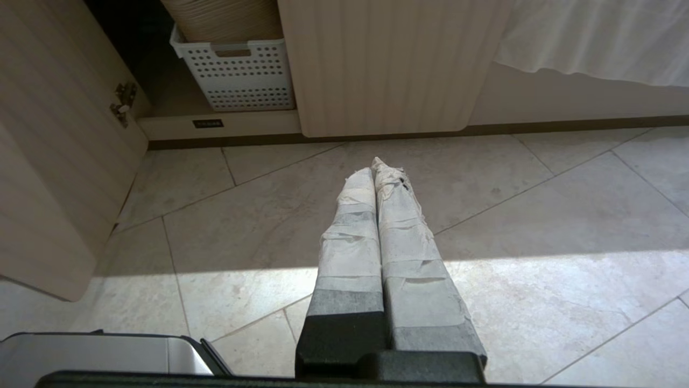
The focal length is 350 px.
> Please tell me the depth of point (519, 46) as seen from the camera.
0.683 meters
> distance from camera to point (582, 199)?
0.828 meters
> Please compute the straight-line distance between point (519, 46) and point (302, 162).
0.550 meters
> Pick the farther one: point (620, 352) or point (533, 177).
point (533, 177)
